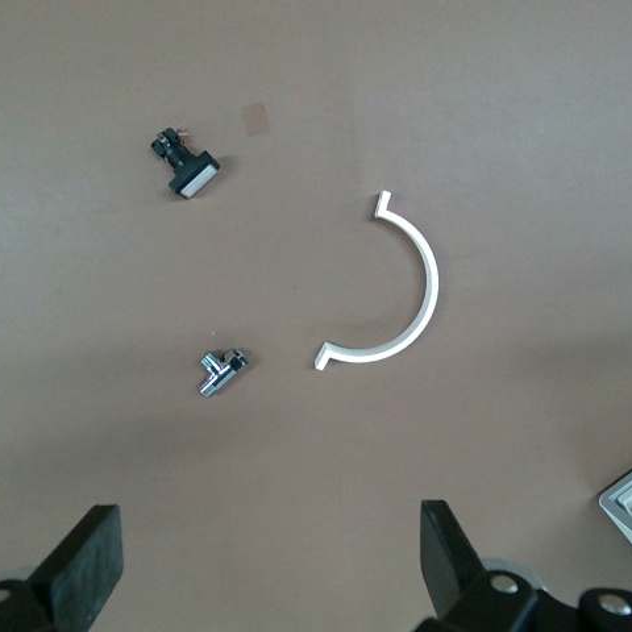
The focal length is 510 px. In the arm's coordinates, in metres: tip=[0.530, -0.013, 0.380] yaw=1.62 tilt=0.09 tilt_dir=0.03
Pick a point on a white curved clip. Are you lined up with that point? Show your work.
White curved clip: pixel (332, 352)
Spot straight below the gripper: (296, 315)
Error right in the picture ≈ 0.037 m
Error up in the picture ≈ -0.037 m
Picture right, in the arm's axes = (cos(yaw), sin(yaw)) = (cos(1.62), sin(1.62)) = (-0.049, 0.999)
Picture up, in the arm's axes = (-sin(yaw), cos(yaw)) = (-0.999, -0.049)
Move = error right * picture right + error up * picture up = 0.037 * (-0.049, 0.999) + (-0.037) * (-0.999, -0.049) = (0.035, 0.039) m
Target = tip + move = (0.530, -0.013) + (0.035, 0.039) = (0.565, 0.026) m
Distance to move = sqrt(0.035^2 + 0.039^2) = 0.052 m
Lined up (within 0.02 m)? 0.052 >= 0.02, so no
